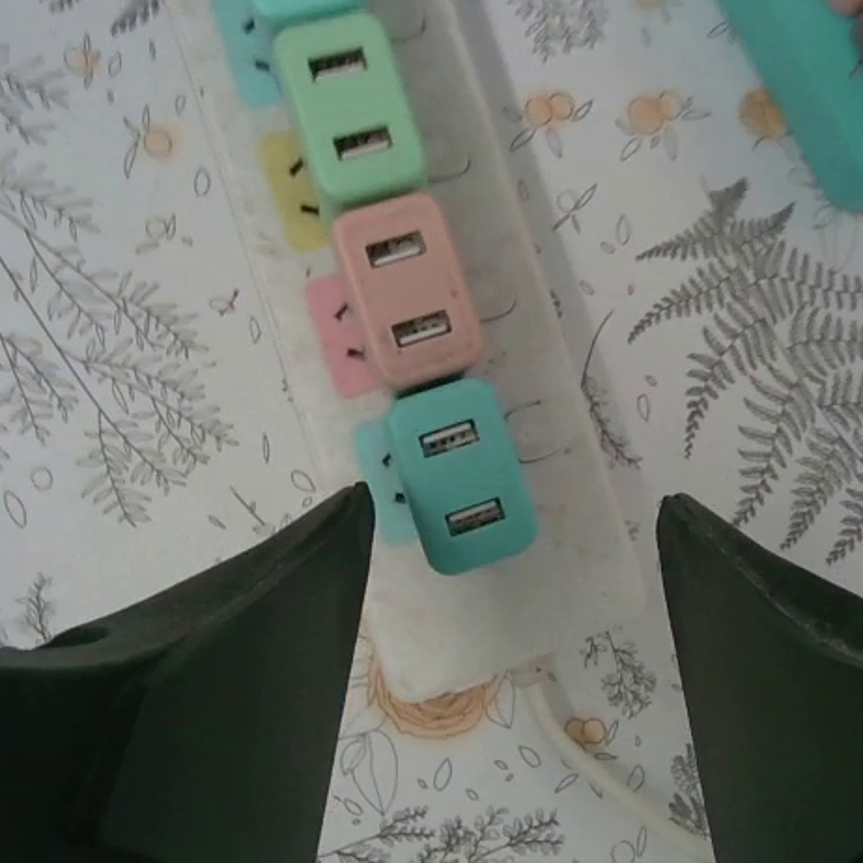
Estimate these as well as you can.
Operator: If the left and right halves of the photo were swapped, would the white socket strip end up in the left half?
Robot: Yes
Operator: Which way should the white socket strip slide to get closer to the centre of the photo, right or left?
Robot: Left
